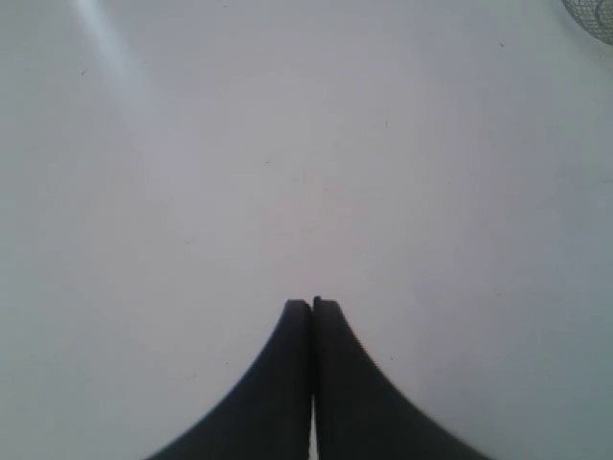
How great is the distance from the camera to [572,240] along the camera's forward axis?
0.25 m

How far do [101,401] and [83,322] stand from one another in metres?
0.05

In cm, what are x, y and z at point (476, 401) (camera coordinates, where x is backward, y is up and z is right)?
(-21.4, -8.6, 7.7)

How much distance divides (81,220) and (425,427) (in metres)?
0.30

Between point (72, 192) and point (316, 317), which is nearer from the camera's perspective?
point (316, 317)

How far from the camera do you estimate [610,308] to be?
229 mm

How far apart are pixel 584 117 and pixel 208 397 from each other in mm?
281

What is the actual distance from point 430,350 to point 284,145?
0.561 feet

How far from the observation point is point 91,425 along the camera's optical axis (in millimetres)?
233

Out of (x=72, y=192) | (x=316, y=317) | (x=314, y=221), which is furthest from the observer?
(x=72, y=192)

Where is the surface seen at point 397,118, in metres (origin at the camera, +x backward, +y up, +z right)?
(-0.332, 0.064, 0.065)

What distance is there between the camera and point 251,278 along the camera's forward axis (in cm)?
27.1

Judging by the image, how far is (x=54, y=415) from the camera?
0.24m

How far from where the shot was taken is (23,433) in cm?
23.5

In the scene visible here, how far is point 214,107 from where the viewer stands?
37.3cm

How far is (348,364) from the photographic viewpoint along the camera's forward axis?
0.279 feet

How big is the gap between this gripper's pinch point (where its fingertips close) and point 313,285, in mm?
143

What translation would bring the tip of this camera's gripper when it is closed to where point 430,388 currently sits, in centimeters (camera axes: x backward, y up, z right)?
(-10.0, -5.1, 5.6)

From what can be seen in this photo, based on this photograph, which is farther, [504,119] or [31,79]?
[31,79]

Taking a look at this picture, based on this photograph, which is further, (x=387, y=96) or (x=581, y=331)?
(x=387, y=96)

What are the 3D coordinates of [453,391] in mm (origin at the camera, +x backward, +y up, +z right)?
(-218, -84, 68)

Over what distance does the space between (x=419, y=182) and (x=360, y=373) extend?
0.23 m

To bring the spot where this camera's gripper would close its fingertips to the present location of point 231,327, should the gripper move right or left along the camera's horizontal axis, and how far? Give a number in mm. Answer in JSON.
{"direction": "left", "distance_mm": 41}

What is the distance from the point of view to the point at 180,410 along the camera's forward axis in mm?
231

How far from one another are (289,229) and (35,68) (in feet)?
1.09

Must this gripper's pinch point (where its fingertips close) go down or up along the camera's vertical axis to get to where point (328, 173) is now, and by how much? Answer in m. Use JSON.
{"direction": "up", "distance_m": 0.055}

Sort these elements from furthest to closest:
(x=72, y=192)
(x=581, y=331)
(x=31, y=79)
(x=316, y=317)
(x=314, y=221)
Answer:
(x=31, y=79) → (x=72, y=192) → (x=314, y=221) → (x=581, y=331) → (x=316, y=317)
